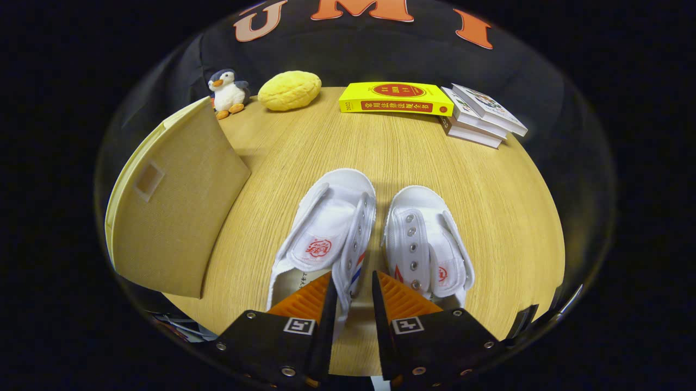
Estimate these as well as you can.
depth of the spot at pixel <246, 203> relative to the spot at pixel <253, 257>, how much more
(Unit: mm) Format: JSON
=> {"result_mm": 41}
depth of the spot at pixel <506, 191> relative to the spot at pixel <355, 308>, how much more
(Unit: mm) Format: JSON
=> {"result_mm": 77}
depth of the spot at pixel <247, 92> relative to the spot at pixel <292, 323>, how much more
(Unit: mm) Format: JSON
=> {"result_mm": 328}
